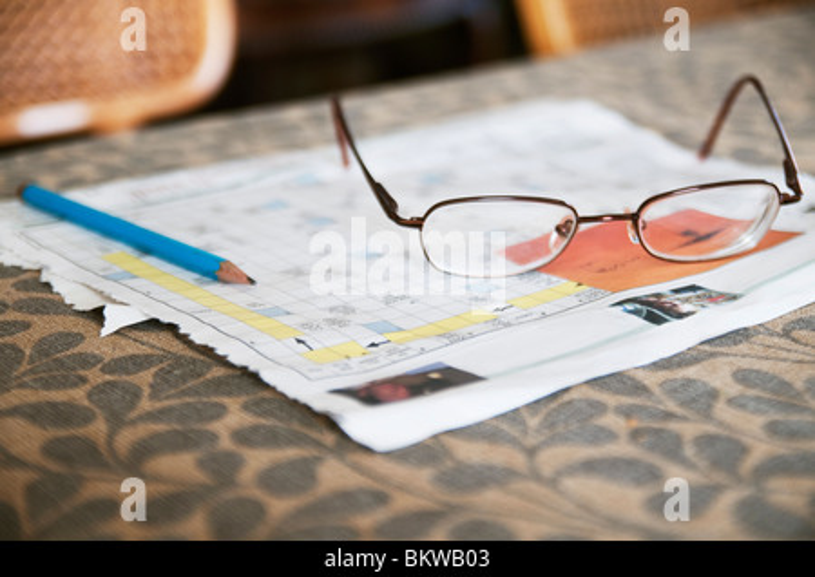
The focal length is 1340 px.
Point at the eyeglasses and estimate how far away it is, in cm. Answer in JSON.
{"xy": [556, 221], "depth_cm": 43.6}
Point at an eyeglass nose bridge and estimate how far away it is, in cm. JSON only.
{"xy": [616, 219], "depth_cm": 43.6}
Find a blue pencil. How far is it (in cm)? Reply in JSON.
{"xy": [134, 236], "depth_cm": 44.9}
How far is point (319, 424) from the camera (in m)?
0.355
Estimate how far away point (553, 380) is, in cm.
36.8
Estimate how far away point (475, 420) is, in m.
0.354
